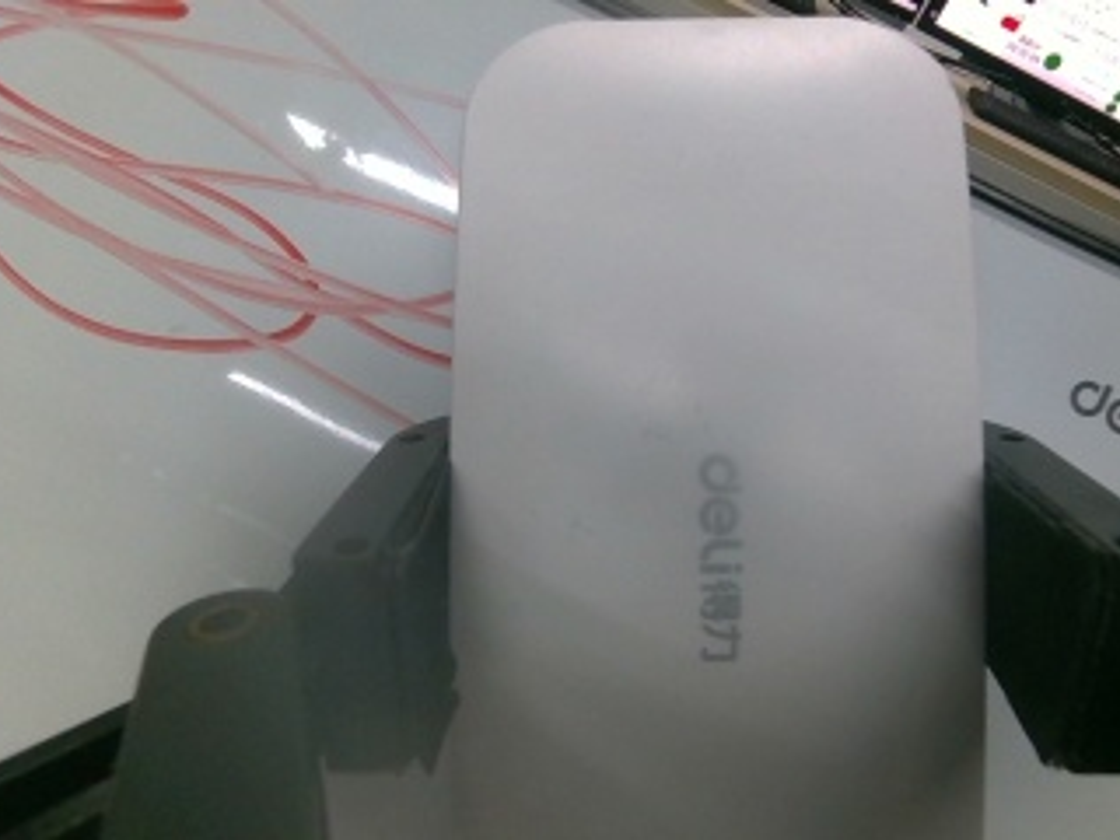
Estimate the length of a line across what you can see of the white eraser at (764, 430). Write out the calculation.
Actual span ≈ 5.9 cm
Edges: (453, 430), (981, 430)
Apparent span = 981 − 453 = 528 px
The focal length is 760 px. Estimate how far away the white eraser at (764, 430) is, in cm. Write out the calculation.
Distance = focal length × actual span ÷ apparent span = 760 × 5.9 ÷ 528 = 8.5 cm
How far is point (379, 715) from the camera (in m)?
0.072
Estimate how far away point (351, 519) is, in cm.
7.6
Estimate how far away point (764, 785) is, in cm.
8.3
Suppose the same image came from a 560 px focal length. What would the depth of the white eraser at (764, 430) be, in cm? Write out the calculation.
Distance = focal length × actual span ÷ apparent span = 560 × 5.9 ÷ 528 = 6.3 cm
